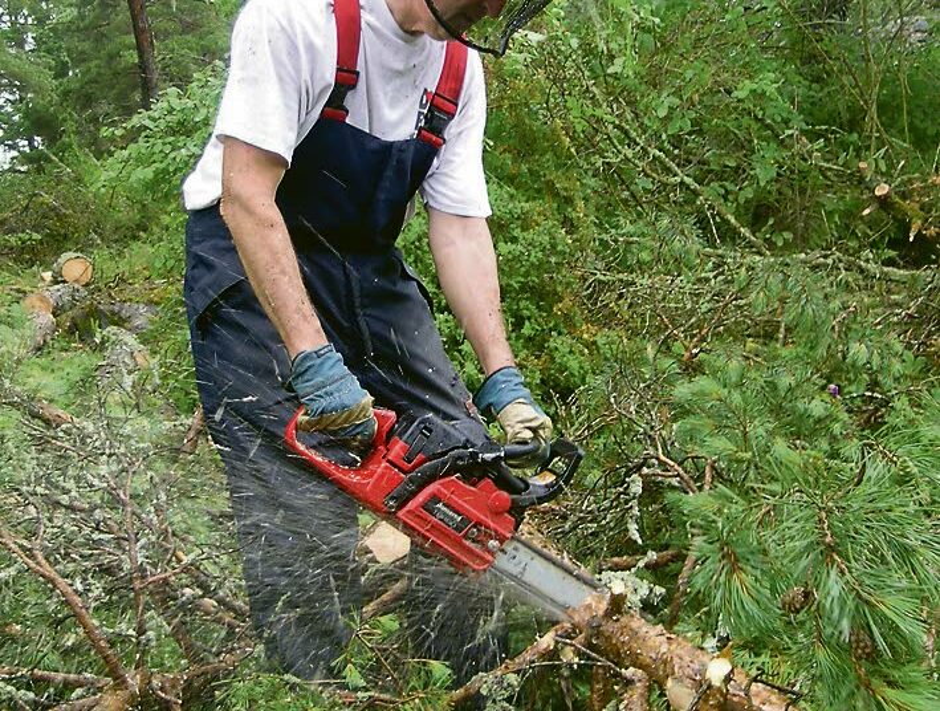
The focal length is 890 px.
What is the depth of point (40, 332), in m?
6.480
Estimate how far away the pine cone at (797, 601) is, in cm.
172.9
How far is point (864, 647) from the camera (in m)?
1.419
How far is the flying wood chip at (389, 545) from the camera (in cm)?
315.6
